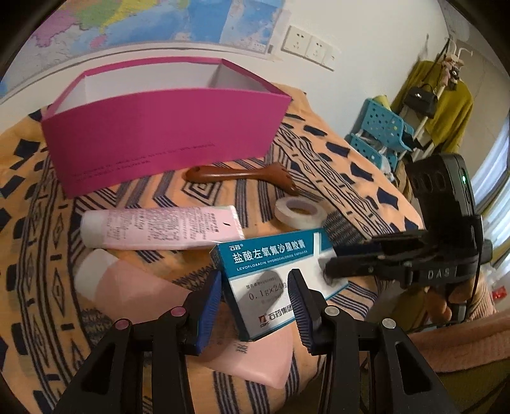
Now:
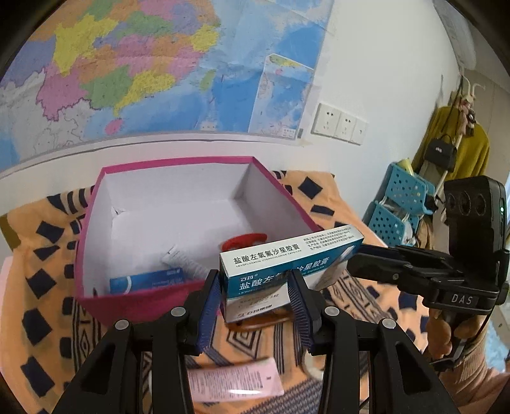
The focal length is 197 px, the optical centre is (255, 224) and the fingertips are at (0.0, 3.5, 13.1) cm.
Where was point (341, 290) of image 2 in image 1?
[312, 168]
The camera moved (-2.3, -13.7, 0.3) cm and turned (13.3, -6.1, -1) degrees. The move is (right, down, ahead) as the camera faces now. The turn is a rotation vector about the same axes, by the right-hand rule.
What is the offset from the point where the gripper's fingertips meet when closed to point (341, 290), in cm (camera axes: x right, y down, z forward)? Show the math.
Match in image 1: (312, 168)
Lens distortion: too large to triangulate
Estimated depth ≈ 31.0 cm
Right of the camera ≈ 15.1 cm
Down from the camera ≈ 11.8 cm
From the fingertips = (right, down, depth) − fingertips = (15.1, 11.8, 31.0) − (0.0, 3.5, 13.1) = (15.1, 8.3, 17.9) cm
Is that point where the fingertips would close? no
